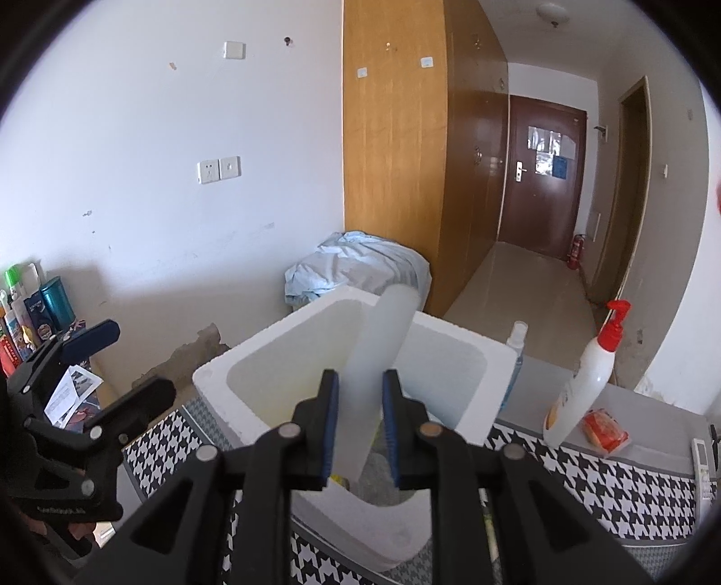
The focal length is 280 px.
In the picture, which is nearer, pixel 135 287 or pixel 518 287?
pixel 135 287

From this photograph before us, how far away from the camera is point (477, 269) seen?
2.51m

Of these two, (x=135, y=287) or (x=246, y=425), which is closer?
(x=246, y=425)

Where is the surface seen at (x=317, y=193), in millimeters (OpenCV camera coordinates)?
(-224, -578, 1324)

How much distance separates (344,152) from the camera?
4.450 feet

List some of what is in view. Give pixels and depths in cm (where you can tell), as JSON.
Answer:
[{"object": "pale foam tube", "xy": [370, 373], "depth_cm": 12.4}, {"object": "white foam box", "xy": [253, 405]}, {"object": "houndstooth cloth", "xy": [631, 485]}]

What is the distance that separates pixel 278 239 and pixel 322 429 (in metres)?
1.25

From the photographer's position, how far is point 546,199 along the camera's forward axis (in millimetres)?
2686

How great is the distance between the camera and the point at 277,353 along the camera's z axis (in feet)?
0.69

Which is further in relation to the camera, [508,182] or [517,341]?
[508,182]

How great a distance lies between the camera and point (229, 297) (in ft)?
3.59

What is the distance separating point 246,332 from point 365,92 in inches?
53.23

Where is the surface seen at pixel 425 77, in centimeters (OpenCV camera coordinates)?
(29.4, -105.2, 91.8)

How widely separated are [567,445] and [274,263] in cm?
126.4

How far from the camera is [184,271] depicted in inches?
34.59

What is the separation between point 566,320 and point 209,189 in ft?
8.06

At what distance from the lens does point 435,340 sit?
221 millimetres

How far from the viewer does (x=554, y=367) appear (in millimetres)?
376
